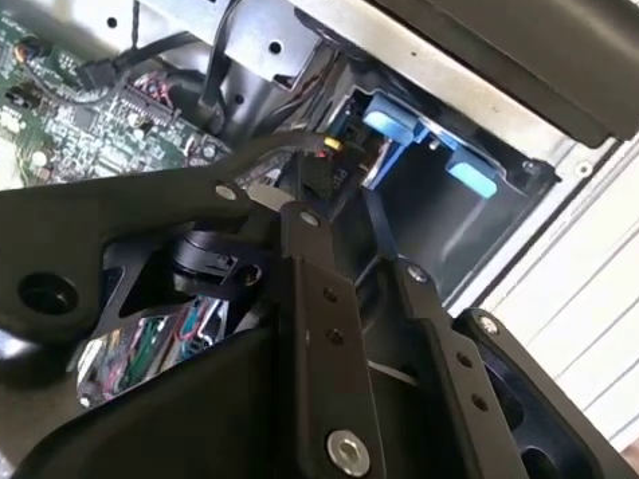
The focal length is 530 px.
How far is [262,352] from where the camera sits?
83 mm

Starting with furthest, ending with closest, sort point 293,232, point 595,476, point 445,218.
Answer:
point 445,218 → point 293,232 → point 595,476

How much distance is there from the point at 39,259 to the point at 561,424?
89mm

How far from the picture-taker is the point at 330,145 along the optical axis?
0.540 ft

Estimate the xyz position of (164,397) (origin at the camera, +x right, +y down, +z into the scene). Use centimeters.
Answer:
(-2.0, 2.0, 6.8)

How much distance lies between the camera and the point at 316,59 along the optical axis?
0.210 meters

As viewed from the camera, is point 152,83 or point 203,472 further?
point 152,83

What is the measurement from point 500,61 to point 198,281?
99 mm

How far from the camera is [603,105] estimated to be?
0.144m

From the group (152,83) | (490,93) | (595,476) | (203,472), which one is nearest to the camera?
(203,472)

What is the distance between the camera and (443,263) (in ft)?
0.695

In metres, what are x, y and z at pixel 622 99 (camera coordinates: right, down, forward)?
(0.082, -0.038, 0.143)

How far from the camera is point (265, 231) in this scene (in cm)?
11.4

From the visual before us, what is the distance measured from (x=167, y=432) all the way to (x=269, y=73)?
0.175 m

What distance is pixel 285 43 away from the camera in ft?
0.681

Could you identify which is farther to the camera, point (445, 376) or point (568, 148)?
point (568, 148)

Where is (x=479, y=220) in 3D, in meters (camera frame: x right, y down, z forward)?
(0.061, -0.007, 0.202)

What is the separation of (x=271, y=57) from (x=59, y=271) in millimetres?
161

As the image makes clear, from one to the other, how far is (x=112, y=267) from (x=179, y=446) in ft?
0.117

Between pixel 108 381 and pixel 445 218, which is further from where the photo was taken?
pixel 108 381

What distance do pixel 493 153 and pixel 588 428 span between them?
0.094 metres

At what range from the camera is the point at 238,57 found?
0.690 feet

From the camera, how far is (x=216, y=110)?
11.87 inches
